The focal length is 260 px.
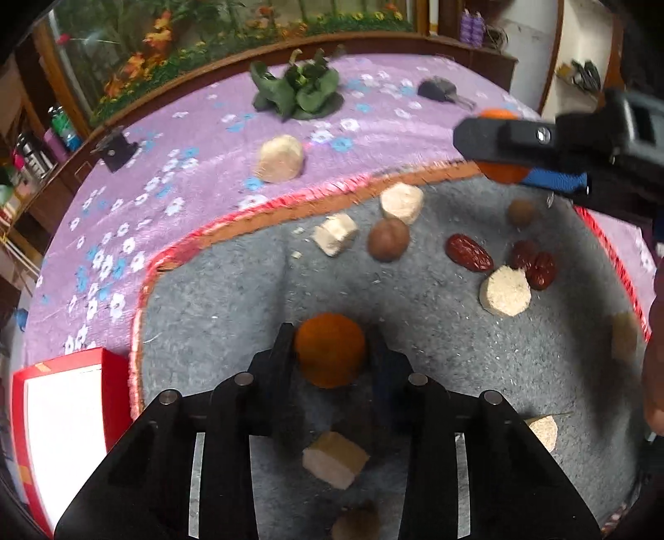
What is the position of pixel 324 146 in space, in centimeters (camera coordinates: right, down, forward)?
(-0.4, -12.0, 22.6)

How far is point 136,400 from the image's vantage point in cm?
11.4

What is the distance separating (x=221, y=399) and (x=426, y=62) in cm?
63.4

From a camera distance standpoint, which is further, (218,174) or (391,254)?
(218,174)

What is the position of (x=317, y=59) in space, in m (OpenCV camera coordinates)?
(-0.013, -0.249, 0.224)

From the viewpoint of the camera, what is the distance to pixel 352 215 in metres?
0.169

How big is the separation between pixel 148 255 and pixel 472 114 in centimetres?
41.2

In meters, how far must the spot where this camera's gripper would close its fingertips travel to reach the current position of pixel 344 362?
0.030

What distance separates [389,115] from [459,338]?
257 millimetres

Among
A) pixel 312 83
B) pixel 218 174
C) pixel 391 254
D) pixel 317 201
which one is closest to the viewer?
pixel 391 254

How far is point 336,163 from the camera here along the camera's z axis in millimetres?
210

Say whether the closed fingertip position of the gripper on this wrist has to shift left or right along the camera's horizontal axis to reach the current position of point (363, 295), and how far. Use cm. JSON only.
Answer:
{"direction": "right", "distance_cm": 2.0}

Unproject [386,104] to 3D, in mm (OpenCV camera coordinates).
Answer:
(75, -215, 275)

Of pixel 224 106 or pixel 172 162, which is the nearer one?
pixel 172 162

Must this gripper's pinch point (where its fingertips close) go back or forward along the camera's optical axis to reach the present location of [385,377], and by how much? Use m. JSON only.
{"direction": "back", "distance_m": 0.050}

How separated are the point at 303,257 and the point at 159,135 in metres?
0.410

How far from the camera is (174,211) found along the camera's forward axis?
0.207 meters

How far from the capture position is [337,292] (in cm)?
14.5

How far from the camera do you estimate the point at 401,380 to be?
7.9cm

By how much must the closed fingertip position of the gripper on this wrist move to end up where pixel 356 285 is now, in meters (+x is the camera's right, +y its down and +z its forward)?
(0.016, -0.027, 0.015)

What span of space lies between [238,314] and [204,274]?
0.130ft

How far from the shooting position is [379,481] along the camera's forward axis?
0.090m

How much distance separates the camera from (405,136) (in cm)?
22.7

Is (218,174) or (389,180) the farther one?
(218,174)

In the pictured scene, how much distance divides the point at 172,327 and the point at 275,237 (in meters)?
0.091

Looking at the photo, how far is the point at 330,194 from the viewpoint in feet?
0.582

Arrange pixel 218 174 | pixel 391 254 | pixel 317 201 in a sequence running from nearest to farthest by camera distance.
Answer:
pixel 391 254
pixel 317 201
pixel 218 174
